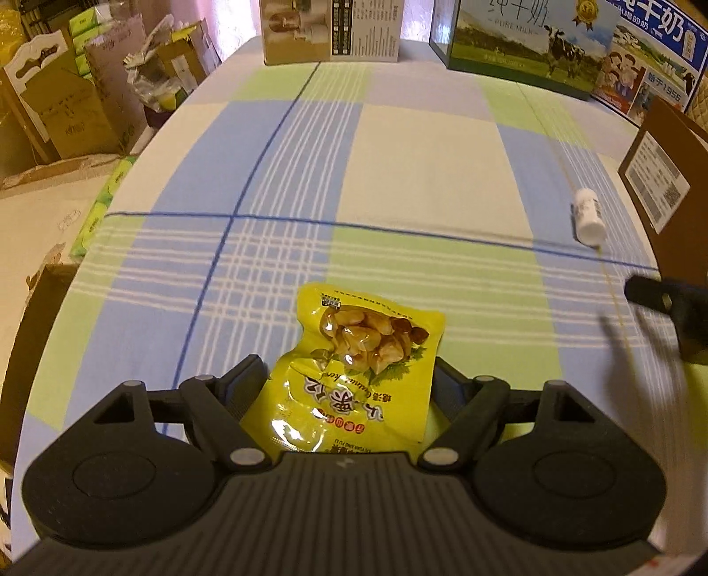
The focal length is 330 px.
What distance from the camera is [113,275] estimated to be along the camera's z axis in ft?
0.630

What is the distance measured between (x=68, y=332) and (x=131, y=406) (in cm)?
15.4

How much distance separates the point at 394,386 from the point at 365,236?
0.345 feet

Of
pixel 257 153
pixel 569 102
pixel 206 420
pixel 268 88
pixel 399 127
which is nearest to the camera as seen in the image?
pixel 206 420

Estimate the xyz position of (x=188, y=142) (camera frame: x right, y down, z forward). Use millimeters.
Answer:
(-151, -134, 272)

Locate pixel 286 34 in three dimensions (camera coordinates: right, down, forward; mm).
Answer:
(-76, -316, 331)

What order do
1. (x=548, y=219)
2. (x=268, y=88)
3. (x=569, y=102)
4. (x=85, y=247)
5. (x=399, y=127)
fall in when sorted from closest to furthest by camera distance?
(x=548, y=219) → (x=399, y=127) → (x=268, y=88) → (x=569, y=102) → (x=85, y=247)

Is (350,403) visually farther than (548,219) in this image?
No

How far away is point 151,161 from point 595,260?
398 mm

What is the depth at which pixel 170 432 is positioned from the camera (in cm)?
13.7

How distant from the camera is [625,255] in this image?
0.698 feet

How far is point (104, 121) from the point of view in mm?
666

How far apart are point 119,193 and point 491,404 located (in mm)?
309

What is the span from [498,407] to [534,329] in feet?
0.395

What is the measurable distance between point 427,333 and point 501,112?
31.0cm

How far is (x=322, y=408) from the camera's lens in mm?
135

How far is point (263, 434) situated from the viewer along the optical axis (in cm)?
13.0

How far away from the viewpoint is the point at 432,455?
0.199 ft

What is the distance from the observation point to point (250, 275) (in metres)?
0.195

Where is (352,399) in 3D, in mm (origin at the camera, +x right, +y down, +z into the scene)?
(3, 51, 137)

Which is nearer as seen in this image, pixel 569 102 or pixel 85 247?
pixel 569 102

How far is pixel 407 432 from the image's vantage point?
12.9 centimetres

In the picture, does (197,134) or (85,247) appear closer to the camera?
(197,134)
